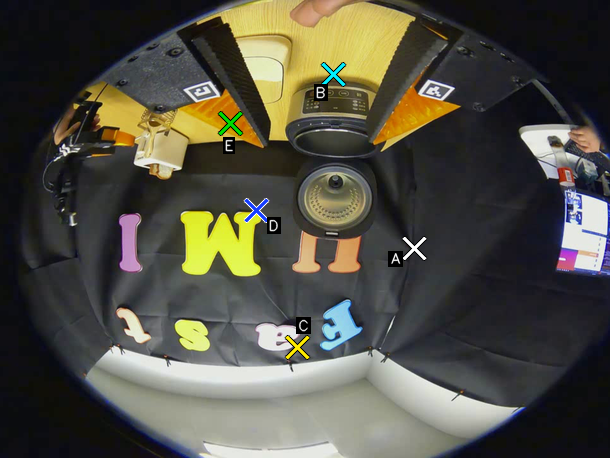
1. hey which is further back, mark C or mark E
mark C
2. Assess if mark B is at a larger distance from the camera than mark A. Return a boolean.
false
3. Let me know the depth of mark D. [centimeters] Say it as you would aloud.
seventy-six centimetres
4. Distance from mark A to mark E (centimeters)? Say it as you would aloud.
ninety-six centimetres
